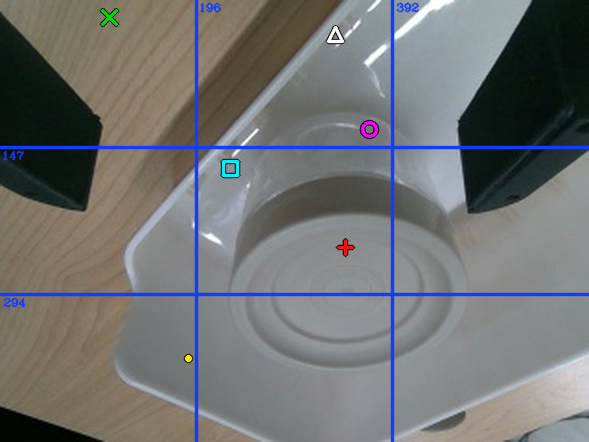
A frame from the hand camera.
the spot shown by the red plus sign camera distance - 122 mm
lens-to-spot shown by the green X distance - 167 mm
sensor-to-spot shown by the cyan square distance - 205 mm
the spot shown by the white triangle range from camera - 167 mm
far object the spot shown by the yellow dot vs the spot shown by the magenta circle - The spot shown by the yellow dot
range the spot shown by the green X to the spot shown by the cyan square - 81 mm
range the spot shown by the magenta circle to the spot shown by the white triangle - 45 mm
